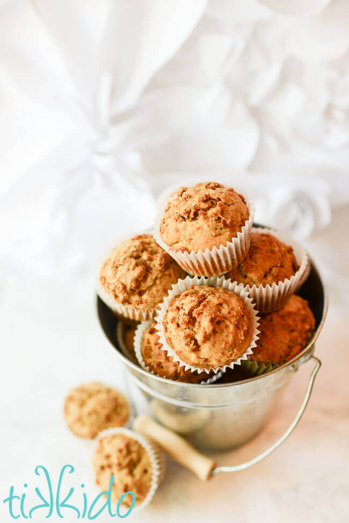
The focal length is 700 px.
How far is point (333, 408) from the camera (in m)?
0.578
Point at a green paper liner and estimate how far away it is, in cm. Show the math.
Location: (257, 367)
Edges: (241, 367), (279, 366)
Size in pixels = sqrt((279 - 241)^2 + (367 - 366)^2) = 38 px
True size ≈ 2.7 cm
Distance from the camera = focal length * true size / size in pixels = 700 * 2.7 / 38 = 49.7 cm
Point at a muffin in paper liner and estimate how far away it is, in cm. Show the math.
Location: (210, 283)
Edges: (157, 314), (258, 320)
Size in pixels = sqrt((258 - 157)^2 + (320 - 314)^2) = 101 px
True size ≈ 6.7 cm
Distance from the camera = focal length * true size / size in pixels = 700 * 6.7 / 101 = 46.4 cm
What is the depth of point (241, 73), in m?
0.664
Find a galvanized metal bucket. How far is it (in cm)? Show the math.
Location: (225, 398)
Edges: (151, 408), (319, 364)
Size in pixels = sqrt((319 - 151)^2 + (408 - 364)^2) = 174 px
True size ≈ 12.6 cm
Distance from the camera = focal length * true size / size in pixels = 700 * 12.6 / 174 = 50.7 cm
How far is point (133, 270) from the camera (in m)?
0.480
